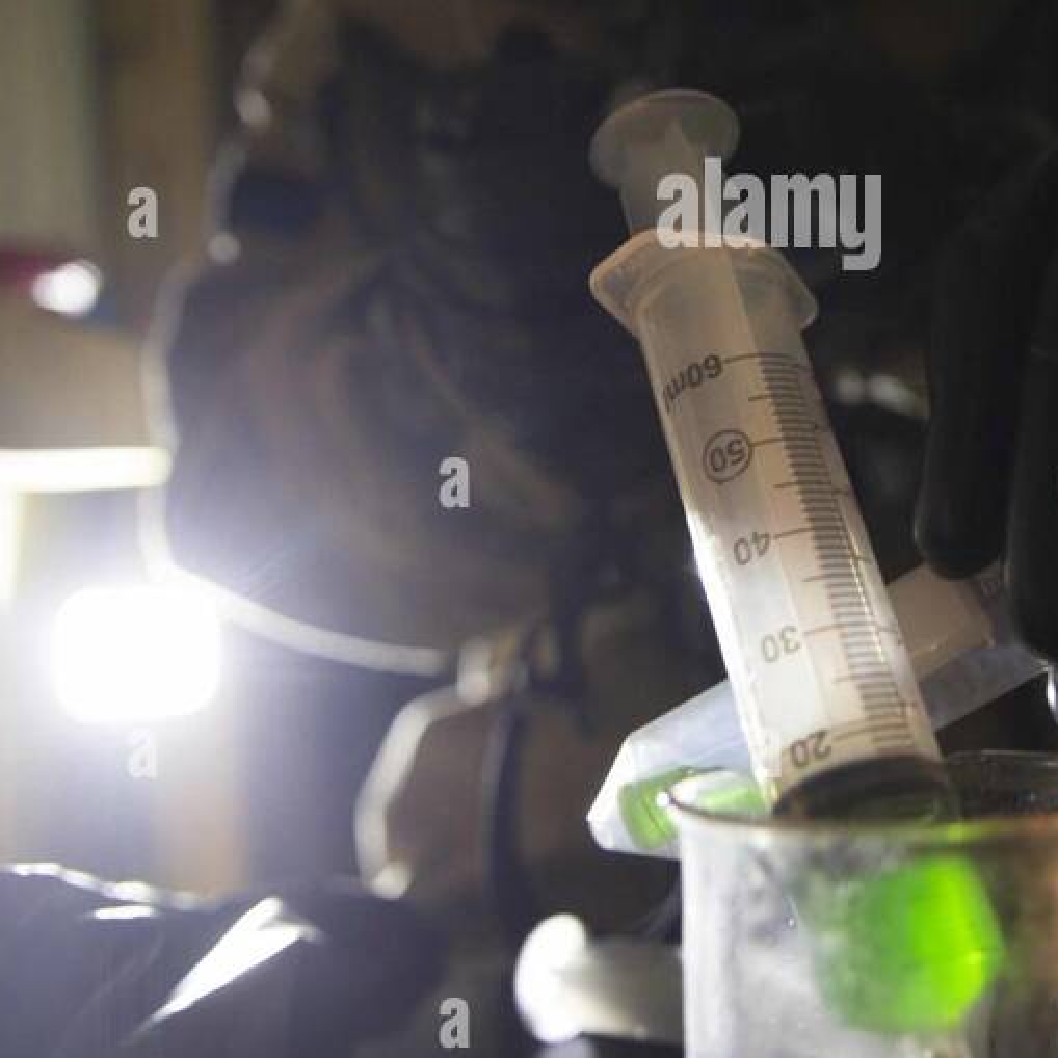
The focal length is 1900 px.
[request] What's the camera depth reading for the glass beaker at column 928, row 948? No need to be exact. Use a full sentence.
[reply] In this image, the depth of the glass beaker at column 928, row 948 is roughly 273 mm.
[request] the depth at the plastic syringe at column 753, row 466? No need to be exact. Use a full sentence.
[reply] The plastic syringe at column 753, row 466 has a depth from the camera of 332 mm.
